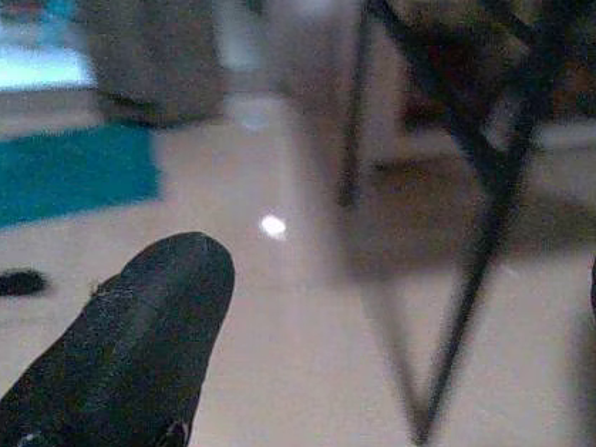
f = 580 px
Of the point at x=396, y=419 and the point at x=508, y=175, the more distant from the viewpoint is the point at x=396, y=419.
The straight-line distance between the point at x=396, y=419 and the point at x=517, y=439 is 189 millimetres.
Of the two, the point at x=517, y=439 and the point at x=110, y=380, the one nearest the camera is the point at x=110, y=380.
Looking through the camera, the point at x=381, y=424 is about 898 millimetres away.
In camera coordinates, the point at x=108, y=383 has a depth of 65 millimetres.
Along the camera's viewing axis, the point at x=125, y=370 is 67 millimetres out.
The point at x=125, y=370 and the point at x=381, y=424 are 895 millimetres apart.
